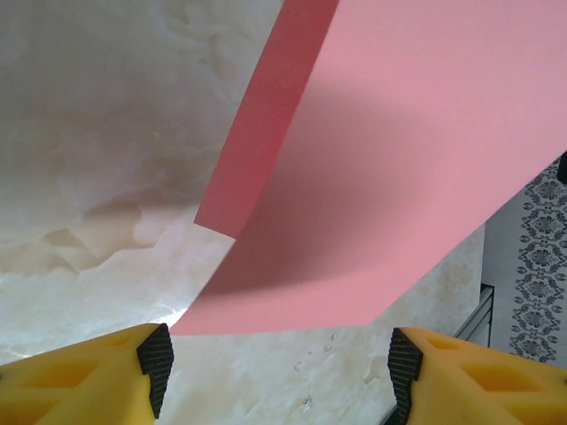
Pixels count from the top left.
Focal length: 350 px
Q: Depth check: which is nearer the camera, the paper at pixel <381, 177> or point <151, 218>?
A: the paper at pixel <381, 177>
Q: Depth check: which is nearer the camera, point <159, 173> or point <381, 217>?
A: point <381, 217>
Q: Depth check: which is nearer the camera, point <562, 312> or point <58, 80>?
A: point <58, 80>
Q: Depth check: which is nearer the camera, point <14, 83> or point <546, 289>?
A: point <14, 83>
